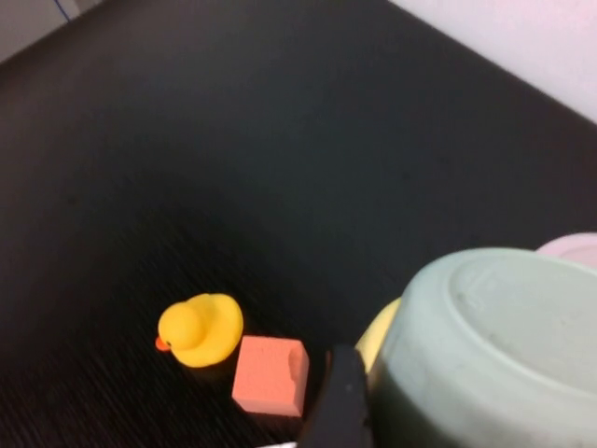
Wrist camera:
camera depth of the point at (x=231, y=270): 380 mm
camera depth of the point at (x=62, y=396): 349 mm
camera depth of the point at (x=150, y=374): 349 mm
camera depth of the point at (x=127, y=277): 387 mm
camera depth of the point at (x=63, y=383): 353 mm
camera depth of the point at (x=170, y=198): 419 mm
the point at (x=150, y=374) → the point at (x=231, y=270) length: 84 mm
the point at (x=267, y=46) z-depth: 492 mm
